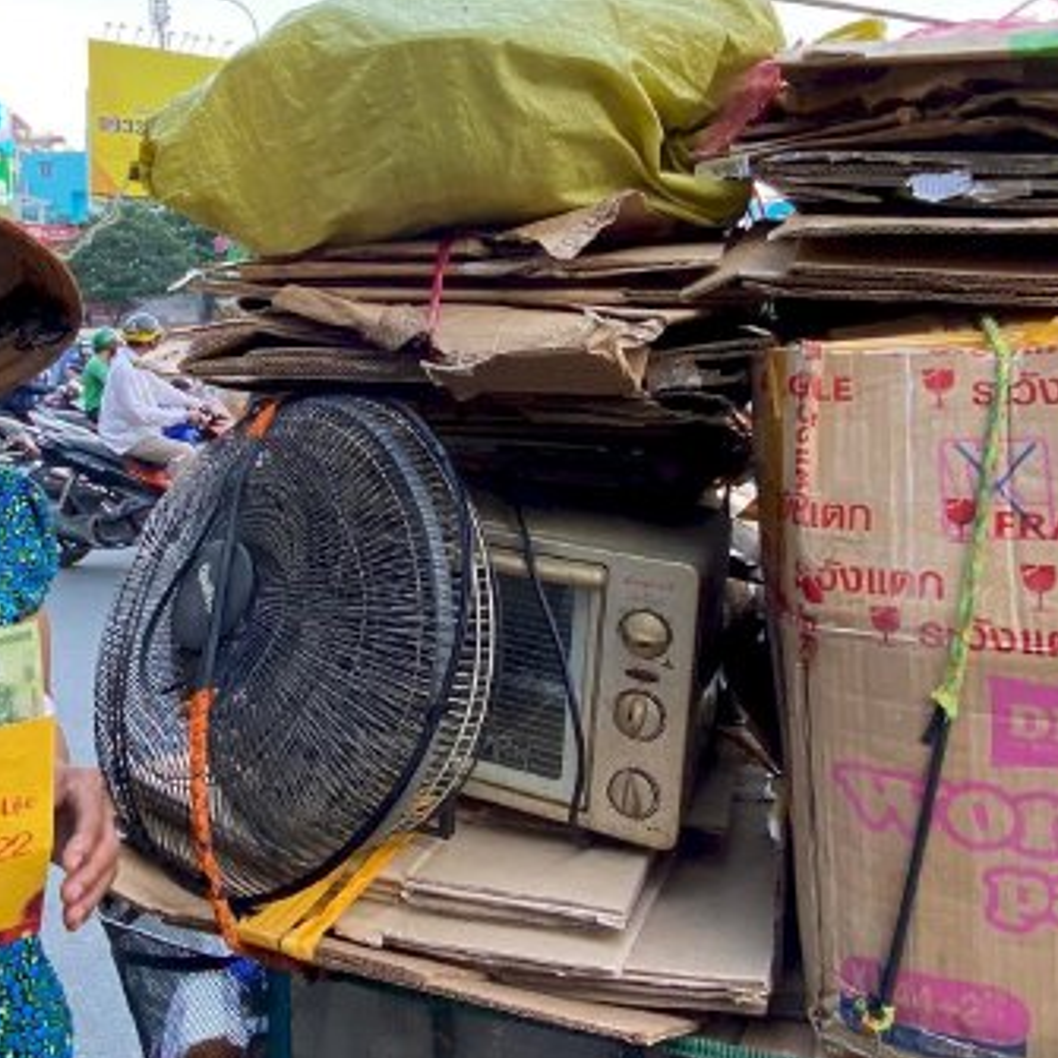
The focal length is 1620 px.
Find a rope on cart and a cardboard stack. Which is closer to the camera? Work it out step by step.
Rope on cart: pixel (949, 690), depth ≈ 116.1 cm
Cardboard stack: pixel (500, 320), depth ≈ 145.1 cm
Comparison: 116.1 < 145.1
Answer: rope on cart
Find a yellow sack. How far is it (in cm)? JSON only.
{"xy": [465, 105], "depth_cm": 146.9}
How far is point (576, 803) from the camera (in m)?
1.489
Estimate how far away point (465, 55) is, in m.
1.459
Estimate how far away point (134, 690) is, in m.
1.558
